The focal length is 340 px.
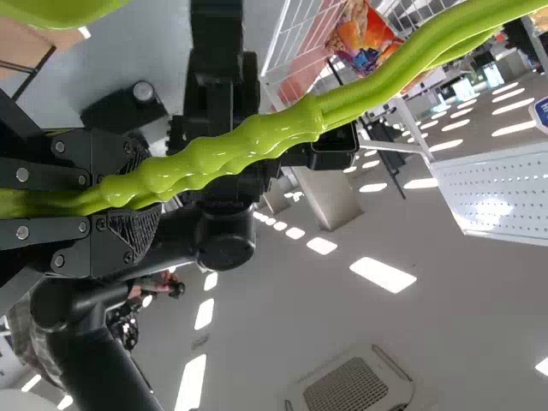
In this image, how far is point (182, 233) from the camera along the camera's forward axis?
403 mm

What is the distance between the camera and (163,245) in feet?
1.325

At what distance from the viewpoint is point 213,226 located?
0.384 metres

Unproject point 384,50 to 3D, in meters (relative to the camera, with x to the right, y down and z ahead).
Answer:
(0.206, -0.283, 0.622)

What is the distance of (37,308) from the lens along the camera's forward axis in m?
0.423

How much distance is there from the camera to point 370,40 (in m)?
0.614

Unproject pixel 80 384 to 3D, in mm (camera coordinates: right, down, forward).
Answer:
(-246, 231, 423)

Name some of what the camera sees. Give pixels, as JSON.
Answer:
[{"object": "handles", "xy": [231, 150]}]

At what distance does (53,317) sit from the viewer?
42.0 cm

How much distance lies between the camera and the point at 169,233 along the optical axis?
405 millimetres

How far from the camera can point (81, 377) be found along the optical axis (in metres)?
0.425
